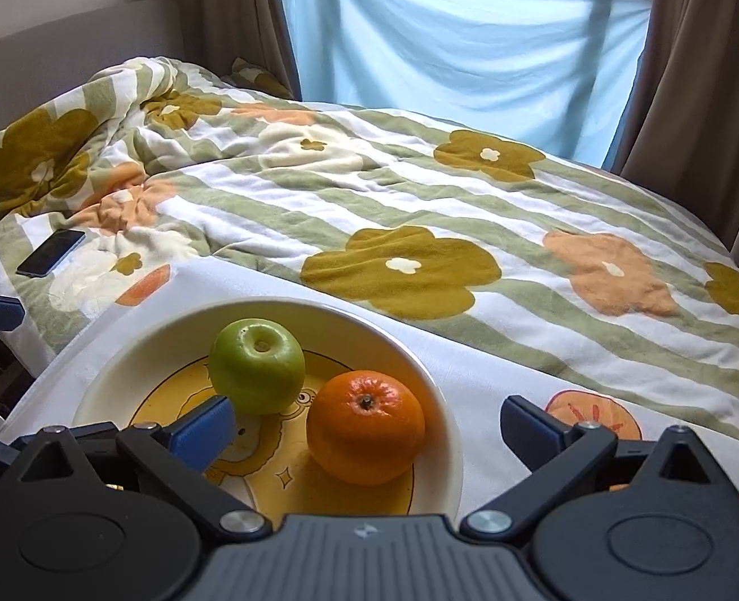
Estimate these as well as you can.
[request] Tell me the distance between the bed seen at (471, 247) and the spot at pixel (536, 561).
[reply] 680 mm
[request] In the actual world, the phone seen at (51, 253) is how far from the spot at pixel (161, 377)?
[reply] 596 mm
[request] What depth does the camera see the phone seen at (51, 253) at?
[reply] 599 mm
